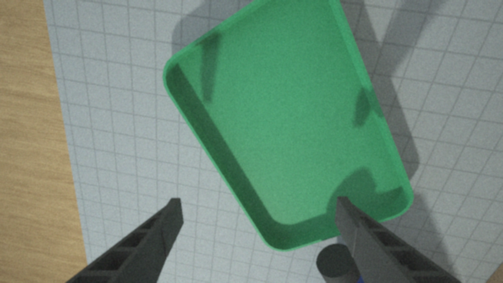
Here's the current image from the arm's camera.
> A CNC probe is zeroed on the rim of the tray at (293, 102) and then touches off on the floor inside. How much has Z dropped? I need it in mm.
12 millimeters
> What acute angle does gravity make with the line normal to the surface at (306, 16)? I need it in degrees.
0 degrees
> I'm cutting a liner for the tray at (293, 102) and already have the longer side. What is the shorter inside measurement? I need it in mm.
120 millimeters
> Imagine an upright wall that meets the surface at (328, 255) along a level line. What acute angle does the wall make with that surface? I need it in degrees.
0 degrees
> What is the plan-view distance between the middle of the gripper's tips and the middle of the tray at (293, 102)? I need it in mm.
44 millimeters
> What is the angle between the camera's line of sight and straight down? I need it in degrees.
21 degrees
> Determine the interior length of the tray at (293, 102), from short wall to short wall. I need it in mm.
178 millimeters
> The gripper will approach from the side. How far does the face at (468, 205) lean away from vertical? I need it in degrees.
90 degrees
